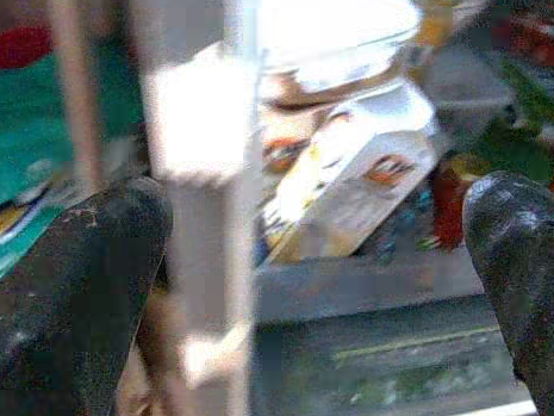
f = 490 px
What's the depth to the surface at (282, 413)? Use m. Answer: ~0.479 m
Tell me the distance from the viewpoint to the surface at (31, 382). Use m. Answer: ~0.058 m
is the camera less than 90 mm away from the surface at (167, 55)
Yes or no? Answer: No
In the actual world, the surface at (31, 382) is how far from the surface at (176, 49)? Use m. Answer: ~0.106 m
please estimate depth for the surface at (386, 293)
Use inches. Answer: ~20.6 in
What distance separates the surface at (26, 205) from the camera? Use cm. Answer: ~48.9 cm
